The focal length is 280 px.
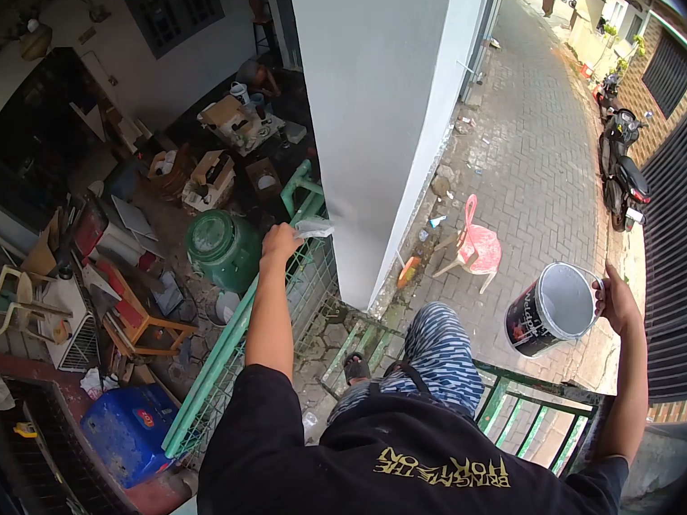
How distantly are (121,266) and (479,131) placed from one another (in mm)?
4366

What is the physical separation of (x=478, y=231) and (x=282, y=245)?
6.482 ft

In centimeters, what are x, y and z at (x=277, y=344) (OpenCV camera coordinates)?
(-11.3, 15.4, 46.0)

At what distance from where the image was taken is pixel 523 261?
2417mm

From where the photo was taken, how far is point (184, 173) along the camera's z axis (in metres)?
2.024

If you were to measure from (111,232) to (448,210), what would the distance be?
3.187 meters

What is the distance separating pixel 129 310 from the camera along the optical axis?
1530 mm

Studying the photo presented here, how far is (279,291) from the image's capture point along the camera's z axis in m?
0.511

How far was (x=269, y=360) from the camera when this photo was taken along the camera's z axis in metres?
0.431

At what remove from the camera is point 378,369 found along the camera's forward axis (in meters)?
2.196

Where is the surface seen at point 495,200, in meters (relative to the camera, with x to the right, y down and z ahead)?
(1.715, -0.623, 2.737)

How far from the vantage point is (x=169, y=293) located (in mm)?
2327

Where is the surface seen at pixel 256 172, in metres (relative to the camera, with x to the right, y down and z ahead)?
(-0.871, -0.857, 2.608)

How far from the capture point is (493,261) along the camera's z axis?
6.576 ft

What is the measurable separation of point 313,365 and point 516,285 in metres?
2.033

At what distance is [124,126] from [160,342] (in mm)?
2318

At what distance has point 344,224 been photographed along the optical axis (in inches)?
32.91

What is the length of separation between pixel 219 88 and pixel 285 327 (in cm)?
332.7
